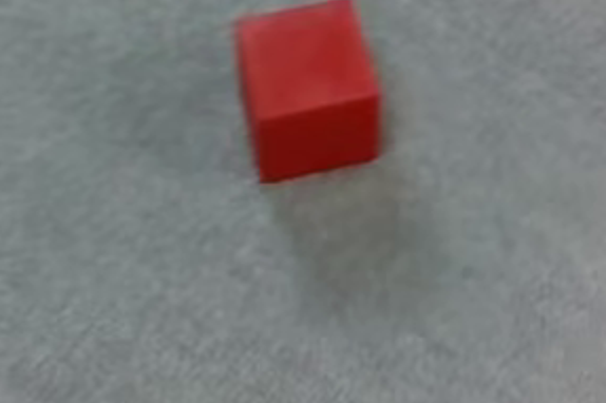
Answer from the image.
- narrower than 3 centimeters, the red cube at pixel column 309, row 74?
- Nope.
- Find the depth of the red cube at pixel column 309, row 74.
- Approximately 39.2 centimeters.
